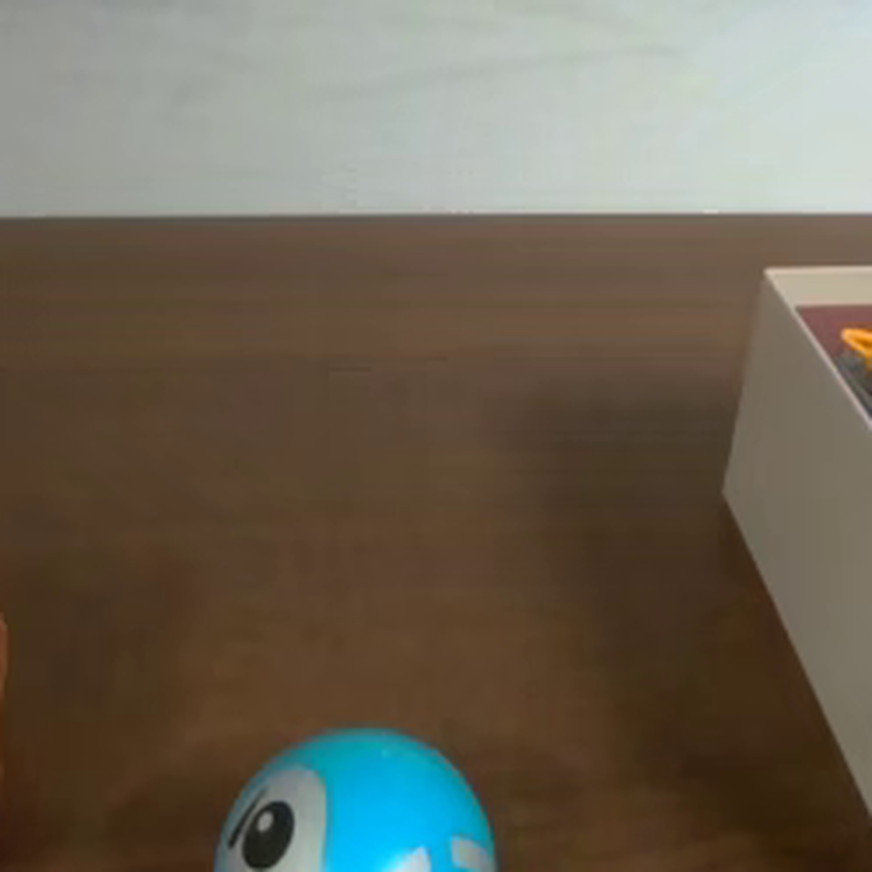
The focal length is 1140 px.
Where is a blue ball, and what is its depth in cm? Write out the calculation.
Pixel: (358, 838)
Opposite edges: (218, 847), (492, 847)
Span in the image = 492 − 218 = 274 px
Actual span ≈ 5.5 cm
Distance from the camera = focal length × actual span / span in the image = 1140 × 5.5 / 274 = 22.9 cm
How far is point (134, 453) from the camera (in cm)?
41.9
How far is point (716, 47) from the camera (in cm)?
60.0
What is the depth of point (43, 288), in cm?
52.5
